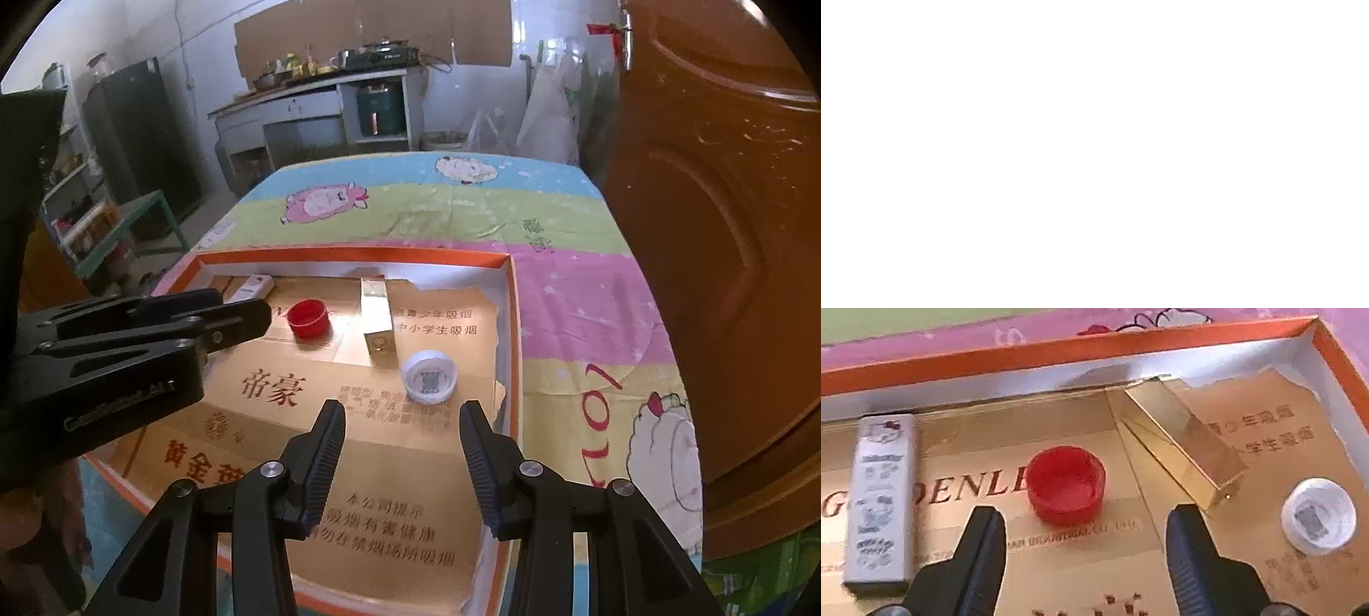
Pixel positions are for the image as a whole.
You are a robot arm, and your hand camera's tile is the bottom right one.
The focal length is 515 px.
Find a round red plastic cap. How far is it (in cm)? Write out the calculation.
Pixel: (1066, 486)
Opposite edges: (1064, 445), (1064, 527)
Size in pixels = 527 - 445 = 82 px
Actual size ~ 3.3 cm
Distance from the camera = focal length * actual size / size in pixels = 515 * 3.3 / 82 = 20.7 cm
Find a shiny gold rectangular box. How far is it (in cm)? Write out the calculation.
Pixel: (1183, 443)
Opposite edges: (1131, 386), (1232, 496)
Size in pixels = sqrt((1232 - 1131)**2 + (496 - 386)**2) = 149 px
Actual size ~ 6.3 cm
Distance from the camera = focal length * actual size / size in pixels = 515 * 6.3 / 149 = 21.8 cm
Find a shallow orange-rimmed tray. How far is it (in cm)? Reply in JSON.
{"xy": [1006, 357], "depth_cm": 21.3}
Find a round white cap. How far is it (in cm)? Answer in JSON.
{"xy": [1319, 514], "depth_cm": 18.7}
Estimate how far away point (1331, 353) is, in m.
0.235
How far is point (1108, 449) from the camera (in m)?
0.217
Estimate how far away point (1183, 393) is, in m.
0.239
